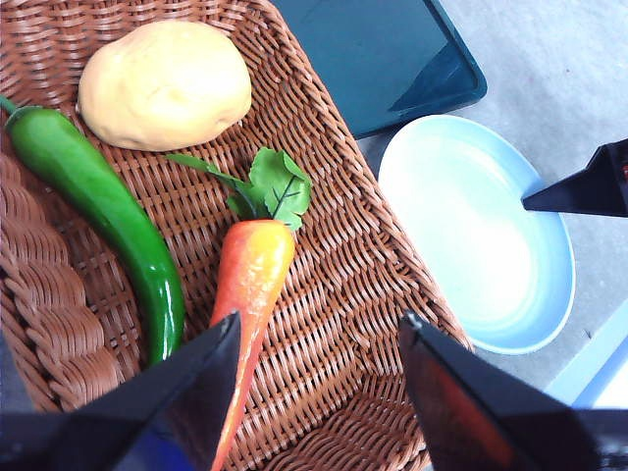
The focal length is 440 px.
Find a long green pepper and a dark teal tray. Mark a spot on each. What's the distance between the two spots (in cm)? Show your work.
Long green pepper: pixel (49, 144), depth ≈ 21.6 cm
Dark teal tray: pixel (393, 63), depth ≈ 41.5 cm
Gap in the image plane ≈ 23.0 cm
Depth gap = 41.5 − 21.6 = 19.9 cm
Straight-line distance = √(gap in the image plane² + depth gap²) = √(23.0² + 19.9²) = 30.4 cm
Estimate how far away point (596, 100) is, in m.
0.574
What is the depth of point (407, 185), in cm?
36.8
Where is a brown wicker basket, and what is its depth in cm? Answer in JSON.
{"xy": [60, 270], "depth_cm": 20.4}
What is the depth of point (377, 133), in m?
0.374
